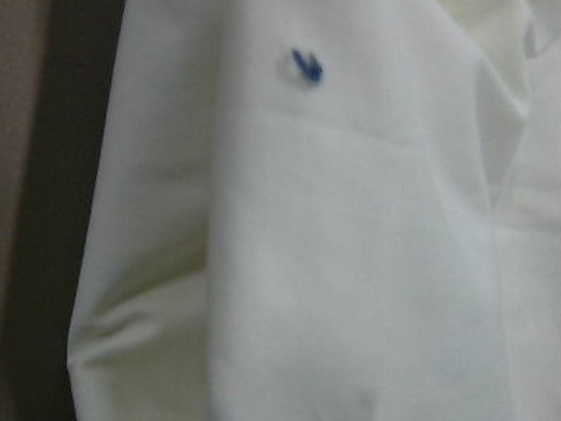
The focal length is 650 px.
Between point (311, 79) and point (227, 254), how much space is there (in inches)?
1.62

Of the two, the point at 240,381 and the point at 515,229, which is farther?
the point at 515,229

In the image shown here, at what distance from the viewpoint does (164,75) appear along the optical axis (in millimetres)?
174

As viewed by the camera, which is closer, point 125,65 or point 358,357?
point 358,357

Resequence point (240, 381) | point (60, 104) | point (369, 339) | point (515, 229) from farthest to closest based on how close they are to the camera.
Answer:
point (515, 229) > point (60, 104) > point (369, 339) > point (240, 381)

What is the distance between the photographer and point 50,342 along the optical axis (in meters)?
0.17

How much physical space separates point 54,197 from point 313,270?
77mm

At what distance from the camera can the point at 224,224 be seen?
0.13 metres

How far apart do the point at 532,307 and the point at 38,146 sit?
0.632 feet

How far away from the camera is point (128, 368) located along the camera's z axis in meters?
0.17

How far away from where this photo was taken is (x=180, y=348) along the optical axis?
0.18 meters

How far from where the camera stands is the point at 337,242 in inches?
5.55

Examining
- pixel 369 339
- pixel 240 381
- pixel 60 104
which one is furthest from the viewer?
pixel 60 104

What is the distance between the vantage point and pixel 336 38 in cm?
14.2

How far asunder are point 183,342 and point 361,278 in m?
0.06

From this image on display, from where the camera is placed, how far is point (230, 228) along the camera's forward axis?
12.8 cm

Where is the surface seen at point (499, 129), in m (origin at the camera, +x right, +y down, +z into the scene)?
(0.068, -0.025, 0.209)

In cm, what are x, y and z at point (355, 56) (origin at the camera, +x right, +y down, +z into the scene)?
(1.6, -3.4, 14.5)

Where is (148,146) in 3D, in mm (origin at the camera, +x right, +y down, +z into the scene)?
(-36, -17, 174)

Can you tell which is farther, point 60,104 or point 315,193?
point 60,104

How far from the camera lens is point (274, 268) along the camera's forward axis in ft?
0.43

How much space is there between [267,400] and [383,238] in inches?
1.81

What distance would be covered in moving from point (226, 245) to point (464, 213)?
7.8 centimetres
